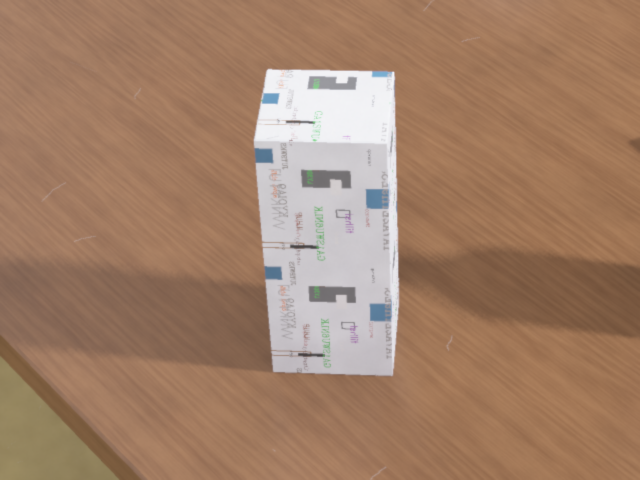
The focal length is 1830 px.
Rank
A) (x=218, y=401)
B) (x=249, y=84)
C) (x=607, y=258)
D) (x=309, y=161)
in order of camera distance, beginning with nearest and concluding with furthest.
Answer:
(x=309, y=161), (x=218, y=401), (x=607, y=258), (x=249, y=84)

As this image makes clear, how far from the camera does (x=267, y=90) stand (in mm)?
1087

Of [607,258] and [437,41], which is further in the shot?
[437,41]

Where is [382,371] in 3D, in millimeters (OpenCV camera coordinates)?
(40, 84, 1167)

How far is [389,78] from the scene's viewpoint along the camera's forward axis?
1091 mm

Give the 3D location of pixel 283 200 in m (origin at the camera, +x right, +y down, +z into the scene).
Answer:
(-0.022, -0.023, 1.080)

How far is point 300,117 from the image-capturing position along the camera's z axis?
1.066m

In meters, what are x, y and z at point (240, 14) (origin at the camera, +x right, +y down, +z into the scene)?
(-0.065, -0.183, 1.486)

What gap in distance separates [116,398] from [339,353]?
5.71 inches

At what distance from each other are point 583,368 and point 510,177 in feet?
0.646

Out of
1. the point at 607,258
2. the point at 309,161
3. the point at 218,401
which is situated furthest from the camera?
the point at 607,258

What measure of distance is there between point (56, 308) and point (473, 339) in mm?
281

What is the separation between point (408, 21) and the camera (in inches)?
57.81

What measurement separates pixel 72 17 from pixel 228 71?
6.08 inches

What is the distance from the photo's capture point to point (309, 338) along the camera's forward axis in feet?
3.785

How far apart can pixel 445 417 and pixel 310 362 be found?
0.094m

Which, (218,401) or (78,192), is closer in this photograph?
(218,401)

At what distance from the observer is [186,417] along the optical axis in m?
1.150

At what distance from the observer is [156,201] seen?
1.312m

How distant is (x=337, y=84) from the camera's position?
1.088m

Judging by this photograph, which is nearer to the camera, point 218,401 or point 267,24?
point 218,401

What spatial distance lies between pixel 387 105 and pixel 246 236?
9.42 inches

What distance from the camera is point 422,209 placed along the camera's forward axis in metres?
1.292
